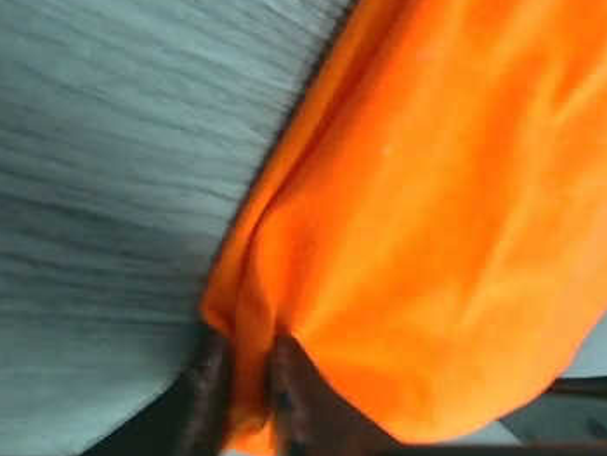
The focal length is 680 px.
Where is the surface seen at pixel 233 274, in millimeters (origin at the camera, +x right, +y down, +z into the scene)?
(-14, 9, 136)

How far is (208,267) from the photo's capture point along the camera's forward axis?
0.135 m

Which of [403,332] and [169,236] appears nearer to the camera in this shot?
[169,236]

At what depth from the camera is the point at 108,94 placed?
0.101m

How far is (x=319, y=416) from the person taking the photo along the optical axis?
0.093 meters

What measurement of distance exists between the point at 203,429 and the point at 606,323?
0.329m

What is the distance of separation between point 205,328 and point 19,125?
6.5 centimetres

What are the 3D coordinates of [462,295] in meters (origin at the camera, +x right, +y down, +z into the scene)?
(0.040, 0.017, 0.173)

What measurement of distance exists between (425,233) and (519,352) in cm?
6.7

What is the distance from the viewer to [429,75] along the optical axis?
135 mm

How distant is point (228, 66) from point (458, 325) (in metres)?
0.099

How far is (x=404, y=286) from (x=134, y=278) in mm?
67

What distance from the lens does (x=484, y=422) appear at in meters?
0.210

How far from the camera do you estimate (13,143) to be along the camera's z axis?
9.4cm

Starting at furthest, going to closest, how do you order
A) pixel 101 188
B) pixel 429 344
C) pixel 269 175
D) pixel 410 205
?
pixel 429 344
pixel 410 205
pixel 269 175
pixel 101 188

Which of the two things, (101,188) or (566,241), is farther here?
(566,241)

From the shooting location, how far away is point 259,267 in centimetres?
13.5

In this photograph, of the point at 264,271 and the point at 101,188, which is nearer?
the point at 101,188

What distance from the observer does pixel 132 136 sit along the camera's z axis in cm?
10.7

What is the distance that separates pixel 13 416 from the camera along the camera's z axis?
120mm

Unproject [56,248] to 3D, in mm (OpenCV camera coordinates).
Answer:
(-40, 3, 108)

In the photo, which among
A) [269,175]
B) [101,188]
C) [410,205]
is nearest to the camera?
[101,188]

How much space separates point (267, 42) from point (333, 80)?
17mm
